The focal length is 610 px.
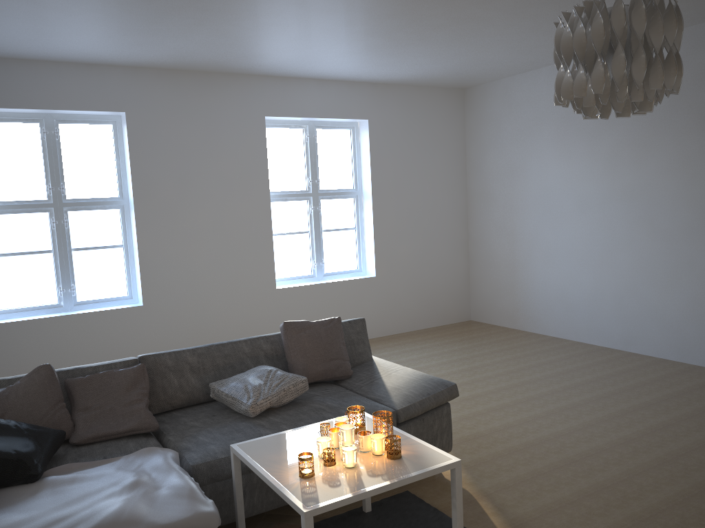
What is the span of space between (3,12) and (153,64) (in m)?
1.57

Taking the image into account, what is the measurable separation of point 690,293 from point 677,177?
986mm

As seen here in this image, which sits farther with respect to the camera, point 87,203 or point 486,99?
point 486,99

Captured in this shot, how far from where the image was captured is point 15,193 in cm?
515

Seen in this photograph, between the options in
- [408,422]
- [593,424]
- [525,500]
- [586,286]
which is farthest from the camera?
[586,286]

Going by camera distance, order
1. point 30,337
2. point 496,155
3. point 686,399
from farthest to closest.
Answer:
point 496,155 → point 30,337 → point 686,399

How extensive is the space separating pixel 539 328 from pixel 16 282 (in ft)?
16.8

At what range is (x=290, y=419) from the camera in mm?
3071

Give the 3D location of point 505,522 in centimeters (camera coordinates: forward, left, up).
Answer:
(283, -71, -116)

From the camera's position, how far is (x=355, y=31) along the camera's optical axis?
4587mm

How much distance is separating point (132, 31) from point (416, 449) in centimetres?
353

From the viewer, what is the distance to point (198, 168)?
5681 mm

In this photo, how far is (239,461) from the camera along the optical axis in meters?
2.61

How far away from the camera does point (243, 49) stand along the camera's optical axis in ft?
16.1

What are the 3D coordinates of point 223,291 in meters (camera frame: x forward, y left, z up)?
(5.89, 1.25, -0.18)

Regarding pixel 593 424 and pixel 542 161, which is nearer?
pixel 593 424

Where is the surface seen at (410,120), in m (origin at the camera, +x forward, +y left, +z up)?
(6.88, -0.66, 1.73)

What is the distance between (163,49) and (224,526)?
3.62 metres

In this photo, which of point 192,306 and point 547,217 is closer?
point 192,306

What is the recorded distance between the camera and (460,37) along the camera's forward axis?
4.90 metres

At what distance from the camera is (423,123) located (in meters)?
6.97

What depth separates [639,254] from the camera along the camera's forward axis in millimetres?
5507

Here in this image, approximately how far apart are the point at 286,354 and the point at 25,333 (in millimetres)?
2697
